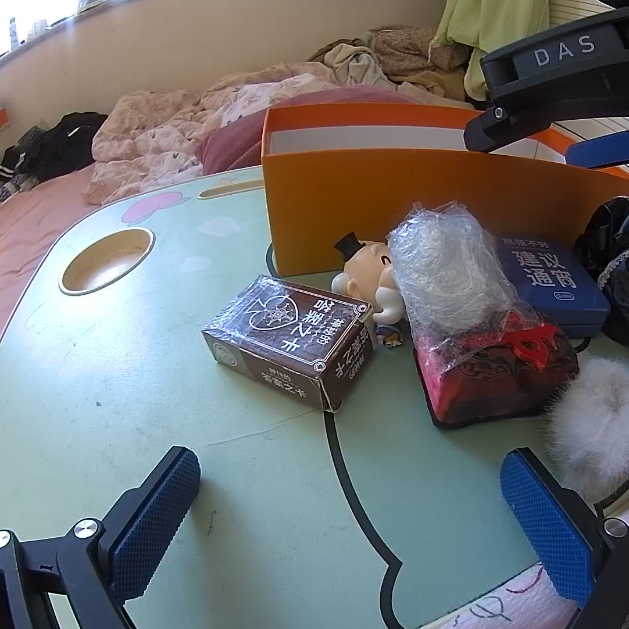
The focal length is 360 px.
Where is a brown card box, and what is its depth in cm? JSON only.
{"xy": [293, 341], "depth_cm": 12.1}
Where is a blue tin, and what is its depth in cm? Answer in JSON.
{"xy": [554, 280], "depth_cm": 14.6}
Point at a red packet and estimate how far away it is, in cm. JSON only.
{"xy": [502, 373], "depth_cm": 10.8}
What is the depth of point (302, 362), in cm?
11.5
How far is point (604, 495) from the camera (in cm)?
9.9
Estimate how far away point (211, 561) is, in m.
0.09
